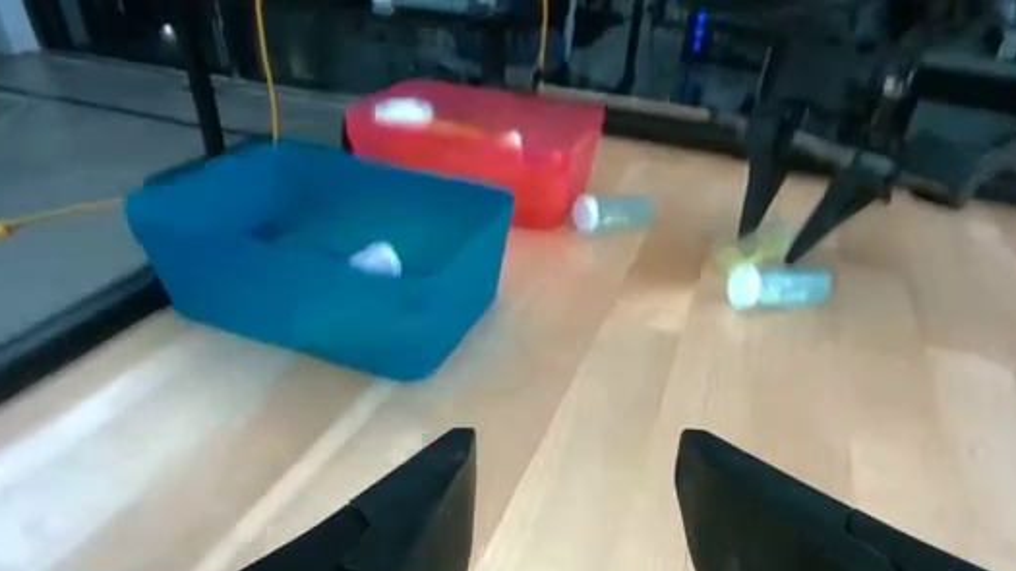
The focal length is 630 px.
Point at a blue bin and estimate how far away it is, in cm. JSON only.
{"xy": [335, 196], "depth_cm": 41.9}
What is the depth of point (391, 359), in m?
0.318
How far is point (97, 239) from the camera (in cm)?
228.8
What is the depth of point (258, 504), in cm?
25.4
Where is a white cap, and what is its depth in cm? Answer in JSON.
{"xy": [585, 211], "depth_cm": 47.9}
